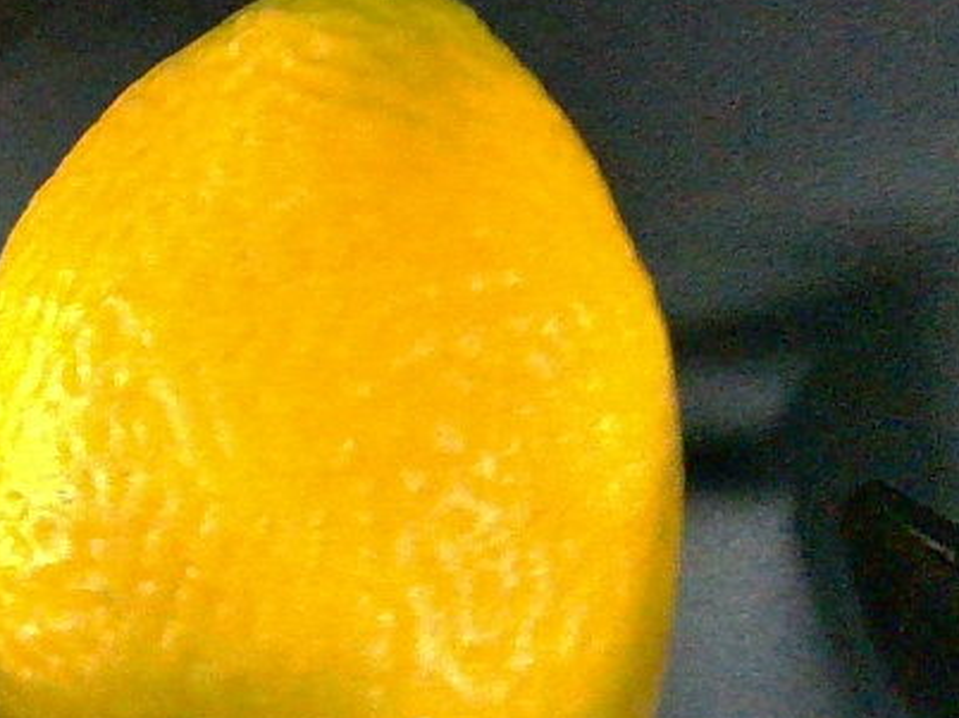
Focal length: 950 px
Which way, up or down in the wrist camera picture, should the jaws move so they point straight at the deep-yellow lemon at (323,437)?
up
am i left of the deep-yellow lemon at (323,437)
no
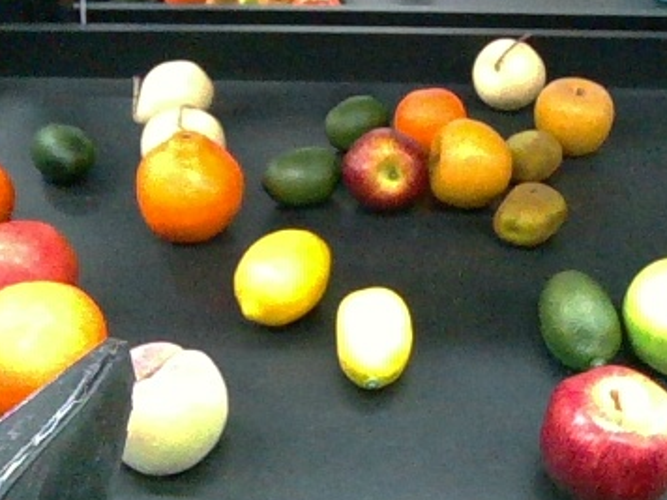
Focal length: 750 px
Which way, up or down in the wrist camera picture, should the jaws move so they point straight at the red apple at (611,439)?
down
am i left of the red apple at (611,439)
yes
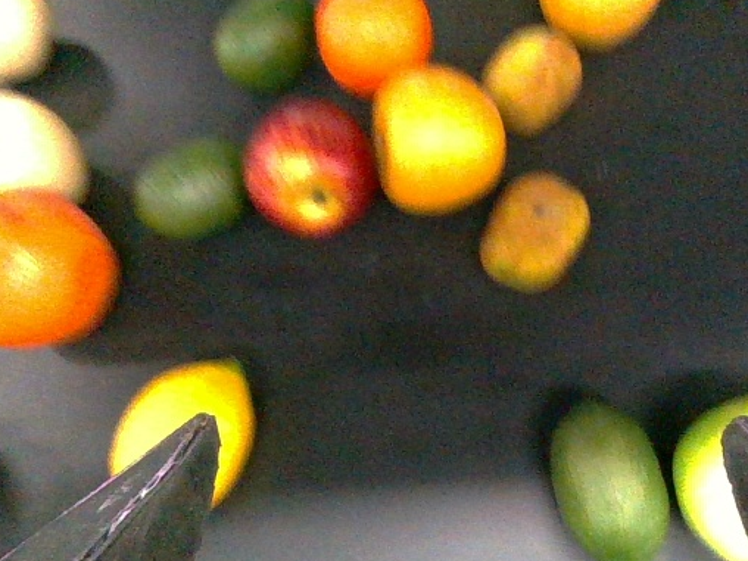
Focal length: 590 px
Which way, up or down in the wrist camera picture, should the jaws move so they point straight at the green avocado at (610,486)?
down
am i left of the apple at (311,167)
no
